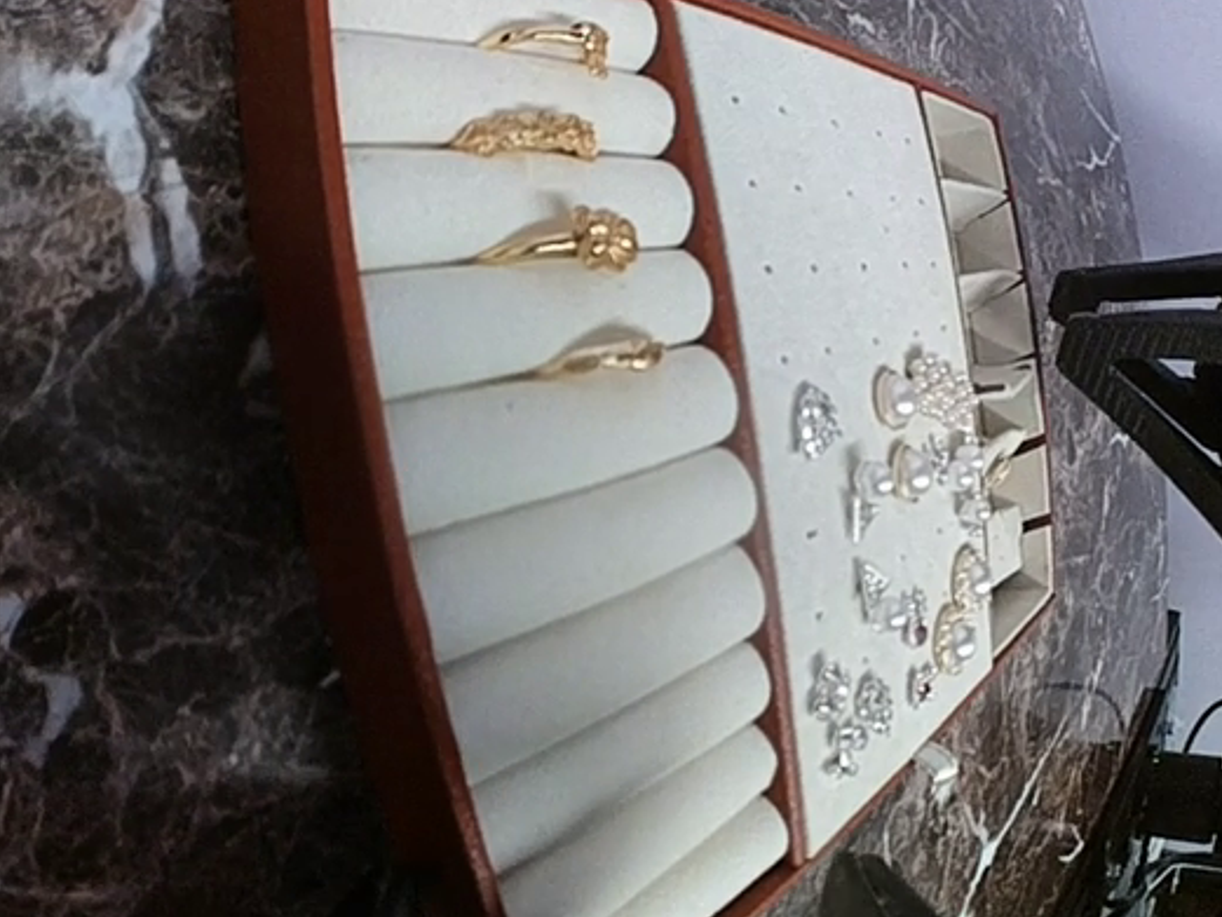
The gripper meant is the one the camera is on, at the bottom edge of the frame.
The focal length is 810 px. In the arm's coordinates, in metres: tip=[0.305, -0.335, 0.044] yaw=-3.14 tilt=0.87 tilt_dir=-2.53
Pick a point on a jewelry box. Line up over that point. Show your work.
Jewelry box: at (653, 320)
Going straight down, the gripper lands at: (584, 880)
Offset right in the image ≈ 0.013 m
Offset up in the image ≈ 0.075 m
Image right, in the arm's axes = (cos(yaw), sin(yaw)) = (cos(-3.14), sin(-3.14)) = (-1.000, -0.002)
Image up, in the arm's axes = (-sin(yaw), cos(yaw)) = (0.002, -1.000)
Move = offset right × image right + offset up × image up = 0.013 × (-1.000, -0.002) + 0.075 × (0.002, -1.000) = (-0.013, -0.075) m
Target = tip + move = (0.305, -0.335) + (-0.013, -0.075) = (0.292, -0.410) m
Length of the move = √((-0.013)² + (-0.075)²) = 0.076 m
Lined up already (within 0.02 m)? 0.076 ≥ 0.02, so no
